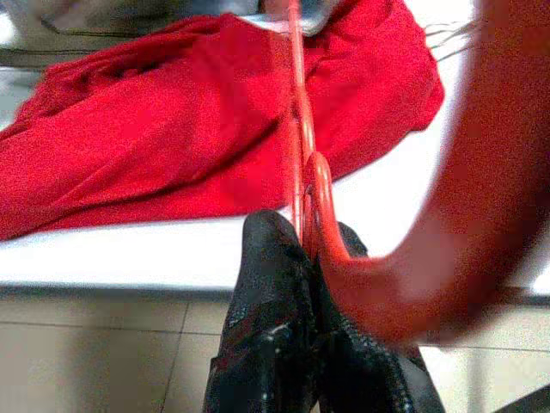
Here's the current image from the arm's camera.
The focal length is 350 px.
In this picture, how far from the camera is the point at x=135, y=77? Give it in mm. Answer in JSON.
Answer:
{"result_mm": 212}
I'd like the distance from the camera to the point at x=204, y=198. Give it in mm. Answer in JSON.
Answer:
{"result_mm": 178}
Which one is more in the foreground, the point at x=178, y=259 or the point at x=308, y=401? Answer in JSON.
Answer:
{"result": "point at x=308, y=401"}
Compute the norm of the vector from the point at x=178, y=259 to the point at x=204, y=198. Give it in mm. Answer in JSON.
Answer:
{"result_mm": 33}
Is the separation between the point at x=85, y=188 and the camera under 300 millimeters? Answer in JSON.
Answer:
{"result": true}
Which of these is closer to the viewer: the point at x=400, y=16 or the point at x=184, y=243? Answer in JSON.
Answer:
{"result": "point at x=184, y=243"}
